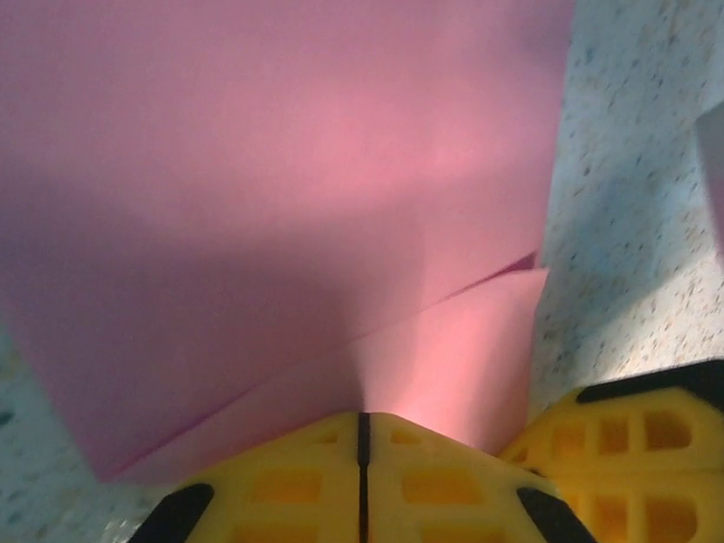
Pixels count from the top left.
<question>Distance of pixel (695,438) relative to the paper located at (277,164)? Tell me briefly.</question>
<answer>About 0.099 meters, straight-line.</answer>
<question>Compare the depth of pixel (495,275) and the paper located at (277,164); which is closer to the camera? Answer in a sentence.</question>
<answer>It looks like the paper located at (277,164) is nearer.</answer>
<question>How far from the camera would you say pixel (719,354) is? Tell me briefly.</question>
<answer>Approximately 0.211 meters.</answer>
